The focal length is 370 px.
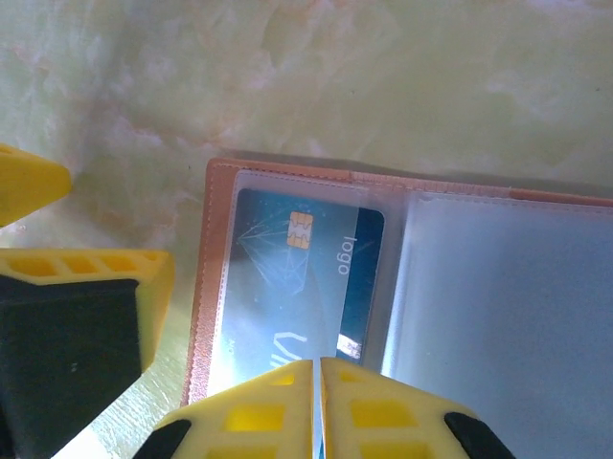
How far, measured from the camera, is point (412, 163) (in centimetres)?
11.1

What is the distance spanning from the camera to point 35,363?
0.088 m

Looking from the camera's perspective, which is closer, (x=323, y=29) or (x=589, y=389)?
(x=589, y=389)

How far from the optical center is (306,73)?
0.127 metres

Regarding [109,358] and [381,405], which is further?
[109,358]

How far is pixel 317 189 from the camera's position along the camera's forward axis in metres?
0.124

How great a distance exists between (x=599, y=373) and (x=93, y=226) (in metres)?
0.207

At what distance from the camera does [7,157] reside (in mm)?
167

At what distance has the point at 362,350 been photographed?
11.6 cm

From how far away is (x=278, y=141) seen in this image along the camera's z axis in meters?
0.133

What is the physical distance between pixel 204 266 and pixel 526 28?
0.132 metres

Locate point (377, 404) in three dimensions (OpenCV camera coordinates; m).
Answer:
(0.013, 0.033, 0.071)

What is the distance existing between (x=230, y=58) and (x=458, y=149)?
0.093m

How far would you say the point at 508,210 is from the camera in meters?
0.097

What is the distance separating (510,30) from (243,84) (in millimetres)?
89

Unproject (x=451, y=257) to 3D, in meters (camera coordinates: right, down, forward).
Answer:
(0.039, 0.008, 0.103)

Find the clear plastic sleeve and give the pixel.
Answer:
[229,316]

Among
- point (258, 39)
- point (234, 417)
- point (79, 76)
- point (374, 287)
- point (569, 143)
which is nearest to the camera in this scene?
point (234, 417)
